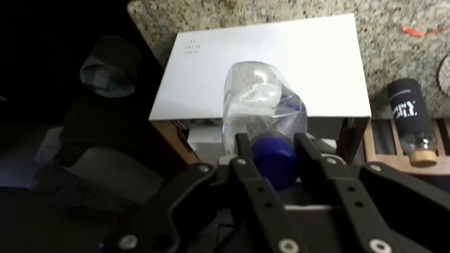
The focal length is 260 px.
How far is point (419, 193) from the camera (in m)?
0.102
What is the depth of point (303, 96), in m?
0.441
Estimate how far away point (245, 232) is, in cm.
8.6
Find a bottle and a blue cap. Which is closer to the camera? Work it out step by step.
Bottle: pixel (411, 118), depth ≈ 59.6 cm
Blue cap: pixel (275, 160), depth ≈ 15.0 cm
Comparison: 15.0 < 59.6
Closer: blue cap
